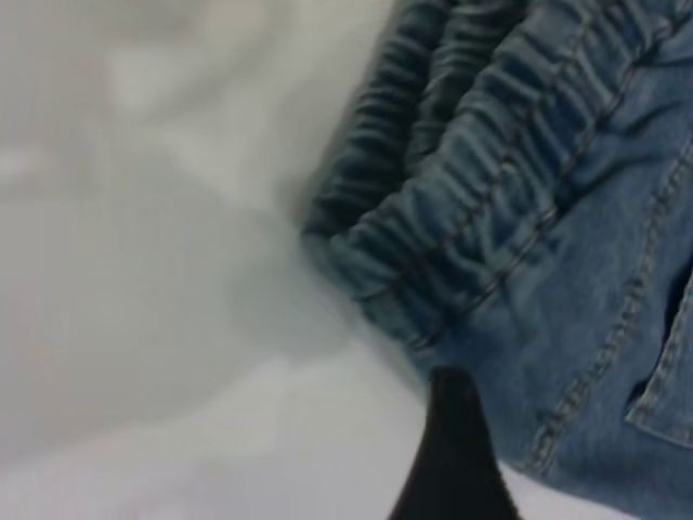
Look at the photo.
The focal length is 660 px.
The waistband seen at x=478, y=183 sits 18.0cm from the camera.
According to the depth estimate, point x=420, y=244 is 17.9cm from the camera.
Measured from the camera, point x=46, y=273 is 15.0cm away.
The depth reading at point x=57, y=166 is 14.7cm.
